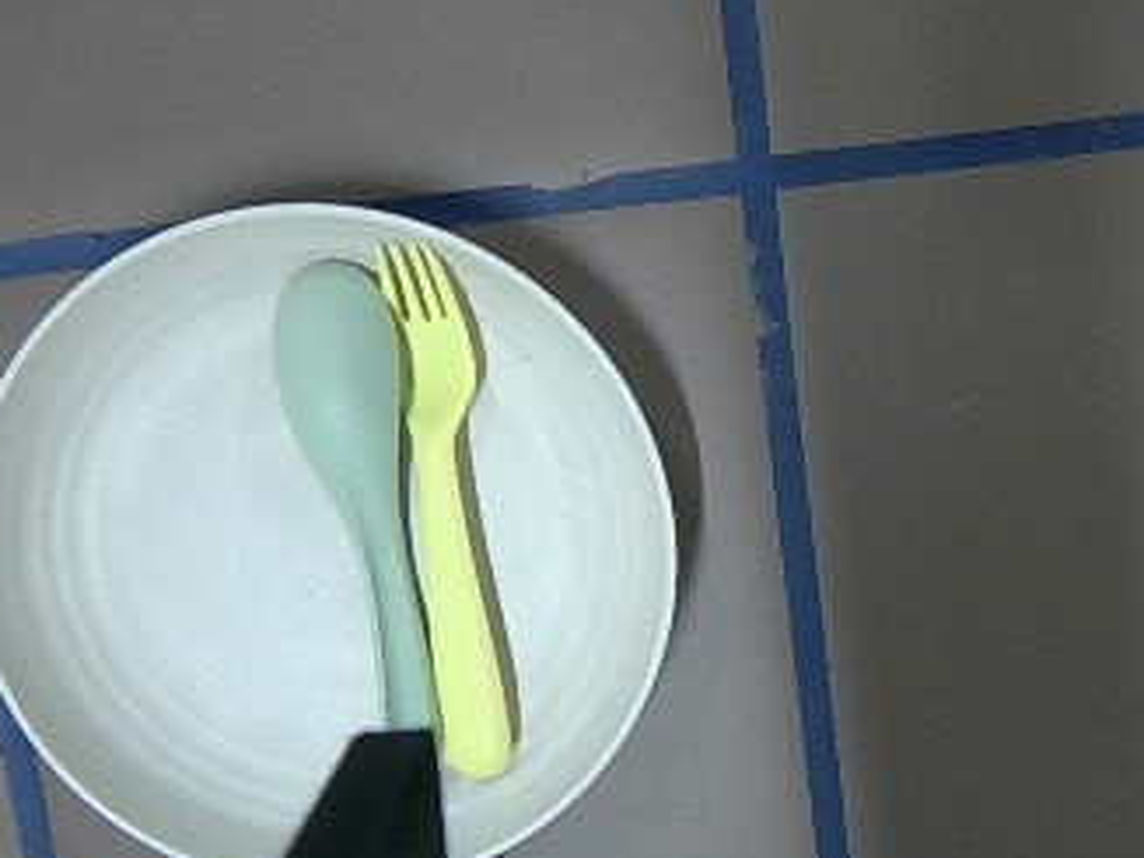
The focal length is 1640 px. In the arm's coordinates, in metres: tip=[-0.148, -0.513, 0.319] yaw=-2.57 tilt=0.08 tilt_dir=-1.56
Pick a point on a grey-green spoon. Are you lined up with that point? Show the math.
Grey-green spoon: pixel (337, 344)
Going straight down, the gripper lands at: (831, 352)
Gap right in the picture ≈ -0.137 m
Gap up in the picture ≈ 0.006 m
Picture right, in the arm's axes = (cos(yaw), sin(yaw)) = (cos(-2.57), sin(-2.57)) = (-0.841, -0.541)
Picture up, in the arm's axes = (-sin(yaw), cos(yaw)) = (0.541, -0.841)
Move = gap right × picture right + gap up × picture up = -0.137 × (-0.841, -0.541) + 0.006 × (0.541, -0.841) = (0.118, 0.069) m
Goal = tip + move = (-0.148, -0.513) + (0.118, 0.069) = (-0.030, -0.444) m
Distance to move = √(0.118² + 0.069²) = 0.137 m
Lined up (within 0.02 m)? 0.137 ≥ 0.02, so no
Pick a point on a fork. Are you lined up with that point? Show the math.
Fork: pixel (421, 292)
Going straight down, the gripper lands at: (831, 352)
Gap right in the picture ≈ -0.114 m
Gap up in the picture ≈ 0.020 m
Picture right, in the arm's axes = (cos(yaw), sin(yaw)) = (cos(-2.57), sin(-2.57)) = (-0.841, -0.541)
Picture up, in the arm's axes = (-sin(yaw), cos(yaw)) = (0.541, -0.841)
Move = gap right × picture right + gap up × picture up = -0.114 × (-0.841, -0.541) + 0.020 × (0.541, -0.841) = (0.107, 0.045) m
Goal = tip + move = (-0.148, -0.513) + (0.107, 0.045) = (-0.041, -0.468) m
Distance to move = √(0.107² + 0.045²) = 0.116 m
Lined up (within 0.02 m)? 0.116 ≥ 0.02, so no
